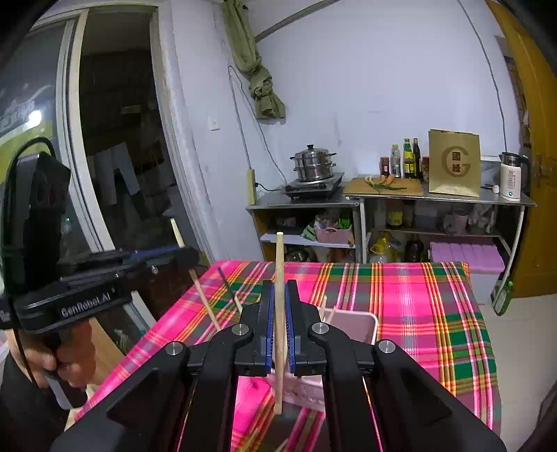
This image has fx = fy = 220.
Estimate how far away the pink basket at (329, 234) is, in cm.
131.4
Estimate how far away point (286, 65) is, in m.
1.263
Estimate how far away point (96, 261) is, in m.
0.130
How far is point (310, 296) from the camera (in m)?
0.494
